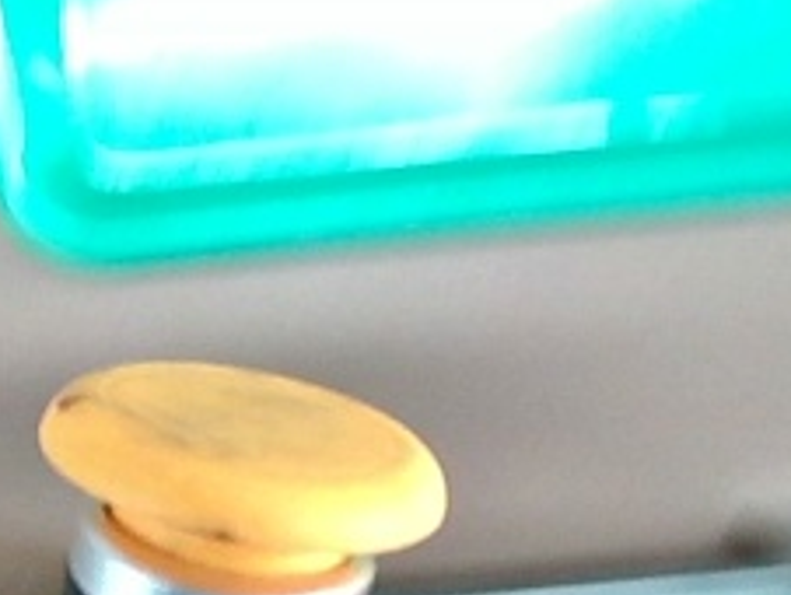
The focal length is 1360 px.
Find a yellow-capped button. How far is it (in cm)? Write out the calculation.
Pixel: (243, 470)
Edges: (39, 431), (441, 512)
Size in the image = sqrt((441 - 39)^2 + (512 - 431)^2) = 410 px
Real size ≈ 4.1 cm
Distance = focal length * real size / size in the image = 1360 * 4.1 / 410 = 13.6 cm
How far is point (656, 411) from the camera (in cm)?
35.6
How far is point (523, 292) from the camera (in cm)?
35.5
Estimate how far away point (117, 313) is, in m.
0.36
